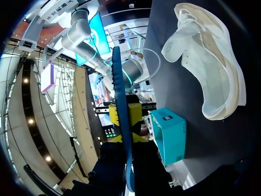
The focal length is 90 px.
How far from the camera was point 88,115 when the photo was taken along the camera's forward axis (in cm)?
569.6

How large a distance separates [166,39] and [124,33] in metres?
2.488

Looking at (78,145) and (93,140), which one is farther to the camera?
(93,140)

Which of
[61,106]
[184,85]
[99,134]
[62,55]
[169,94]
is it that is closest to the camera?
[184,85]

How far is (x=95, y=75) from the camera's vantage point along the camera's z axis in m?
6.229

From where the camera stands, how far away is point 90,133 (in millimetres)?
5207

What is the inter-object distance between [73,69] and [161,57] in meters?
6.414

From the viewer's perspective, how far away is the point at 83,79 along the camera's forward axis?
5.850 meters

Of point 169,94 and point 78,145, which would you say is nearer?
point 169,94

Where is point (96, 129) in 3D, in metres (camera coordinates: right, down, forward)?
(-2.537, 2.289, 6.085)

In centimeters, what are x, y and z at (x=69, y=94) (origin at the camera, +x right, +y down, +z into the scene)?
(-392.2, -33.5, 465.0)

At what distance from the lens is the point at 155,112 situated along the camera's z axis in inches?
25.56

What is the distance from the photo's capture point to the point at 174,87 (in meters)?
0.433

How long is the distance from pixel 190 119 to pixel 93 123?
665.7cm

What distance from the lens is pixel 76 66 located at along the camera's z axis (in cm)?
523.5

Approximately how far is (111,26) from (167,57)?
208.0 centimetres

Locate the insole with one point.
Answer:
[118,81]

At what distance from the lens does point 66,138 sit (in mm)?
3641
